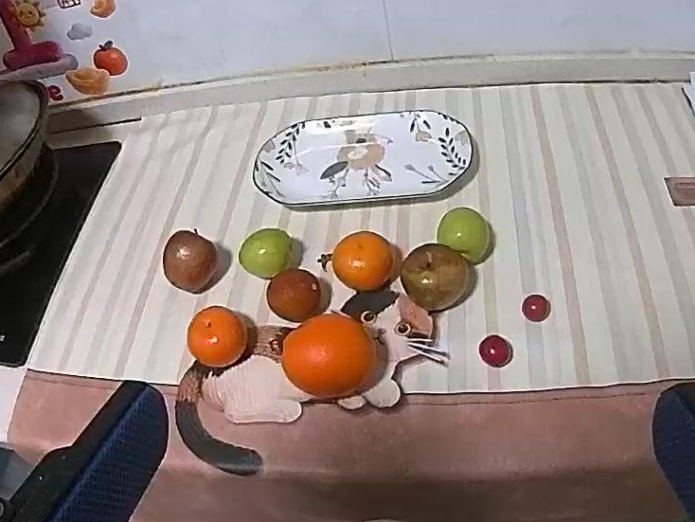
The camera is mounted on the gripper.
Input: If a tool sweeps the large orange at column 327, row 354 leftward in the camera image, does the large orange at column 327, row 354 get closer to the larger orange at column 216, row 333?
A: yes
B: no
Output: A: yes
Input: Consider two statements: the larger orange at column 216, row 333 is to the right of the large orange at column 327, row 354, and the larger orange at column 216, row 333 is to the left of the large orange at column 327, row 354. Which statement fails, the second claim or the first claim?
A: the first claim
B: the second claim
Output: A: the first claim
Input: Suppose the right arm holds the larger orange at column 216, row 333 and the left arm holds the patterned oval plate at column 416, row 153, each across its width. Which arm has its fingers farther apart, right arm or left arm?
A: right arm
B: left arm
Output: B: left arm
